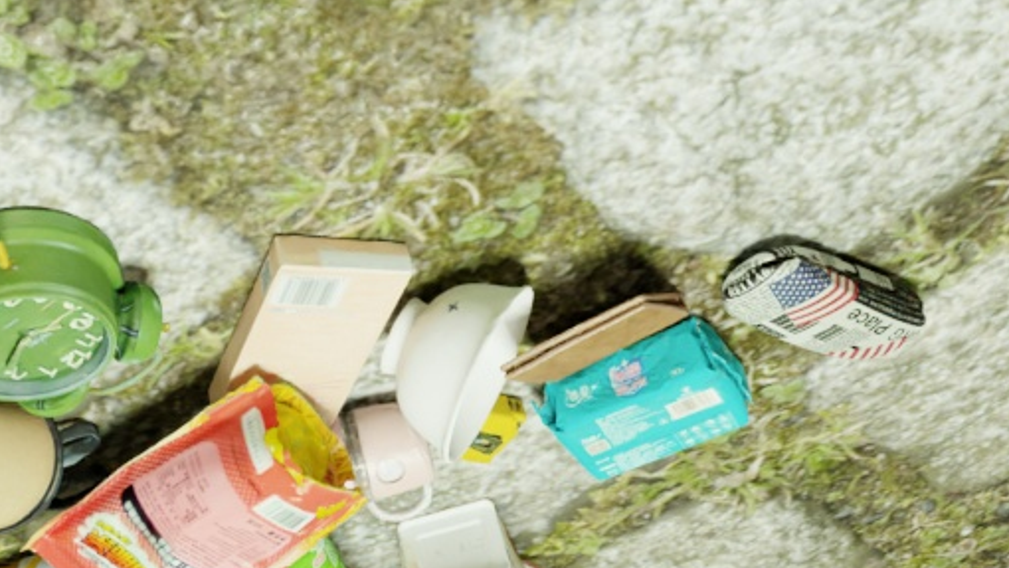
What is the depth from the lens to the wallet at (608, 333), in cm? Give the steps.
Opposite edges: (509, 380), (681, 295)
True size across the line of sight ~ 12.0 cm
Apparent size = sqrt((681 - 509)**2 + (380 - 295)**2) = 192 px
Focal length ~ 1820 px
Distance = focal length * true size / apparent size = 1820 * 12.0 / 192 = 113.8 cm
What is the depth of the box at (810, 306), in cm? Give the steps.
Opposite edges: (730, 266), (916, 336)
True size across the line of sight ~ 12.9 cm
Apparent size = sqrt((916 - 730)**2 + (336 - 266)**2) = 199 px
Distance = focal length * true size / apparent size = 1820 * 12.9 / 199 = 118.0 cm
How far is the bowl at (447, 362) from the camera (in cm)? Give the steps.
Opposite edges: (500, 284), (437, 459)
True size across the line of sight ~ 11.4 cm
Apparent size = sqrt((500 - 437)**2 + (459 - 284)**2) = 186 px
Distance = focal length * true size / apparent size = 1820 * 11.4 / 186 = 111.5 cm
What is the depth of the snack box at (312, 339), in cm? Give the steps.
Opposite edges: (402, 243), (325, 418)
True size across the line of sight ~ 11.8 cm
Apparent size = sqrt((402 - 325)**2 + (418 - 243)**2) = 191 px
Distance = focal length * true size / apparent size = 1820 * 11.8 / 191 = 112.4 cm
